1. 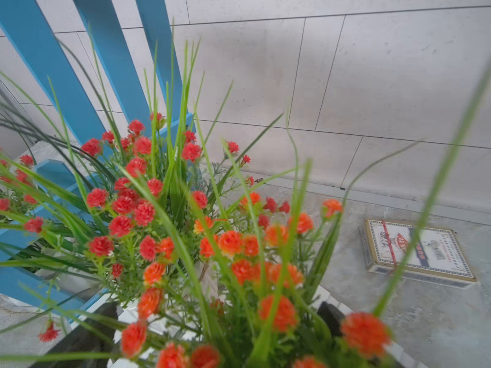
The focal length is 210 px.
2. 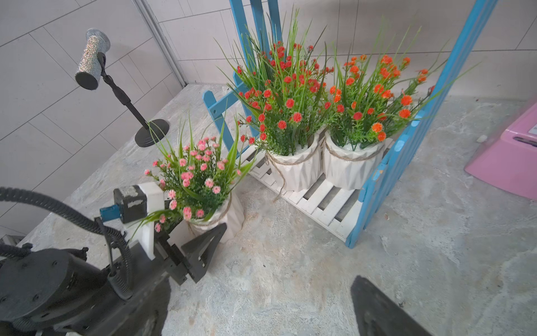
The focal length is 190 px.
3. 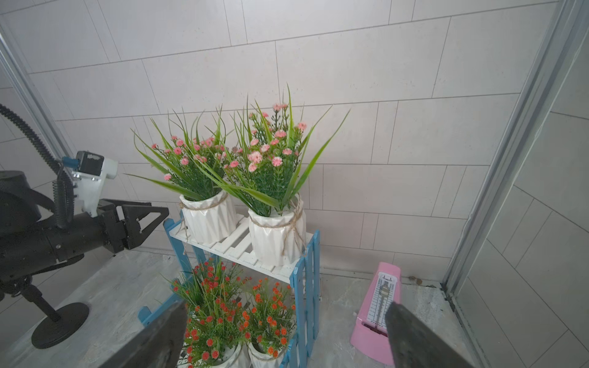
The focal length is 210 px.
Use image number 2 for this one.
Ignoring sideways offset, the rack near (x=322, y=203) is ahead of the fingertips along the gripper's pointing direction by 21 centimetres.
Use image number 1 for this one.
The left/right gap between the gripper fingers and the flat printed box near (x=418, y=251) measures 22 centimetres to the right.
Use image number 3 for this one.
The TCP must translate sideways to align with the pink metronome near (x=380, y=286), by 18 centimetres to the right.
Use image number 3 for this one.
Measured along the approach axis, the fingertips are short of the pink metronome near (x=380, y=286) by 22 centimetres.
